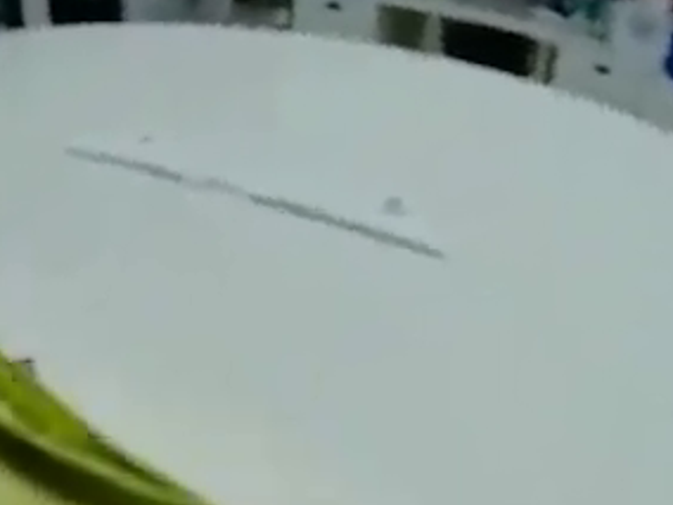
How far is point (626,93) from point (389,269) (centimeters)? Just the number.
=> 203.1
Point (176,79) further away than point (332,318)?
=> yes
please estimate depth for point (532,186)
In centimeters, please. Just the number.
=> 35.7
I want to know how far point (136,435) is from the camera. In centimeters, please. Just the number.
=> 14.9
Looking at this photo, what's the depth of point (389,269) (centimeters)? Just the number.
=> 24.7
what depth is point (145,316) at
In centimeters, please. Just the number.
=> 19.8
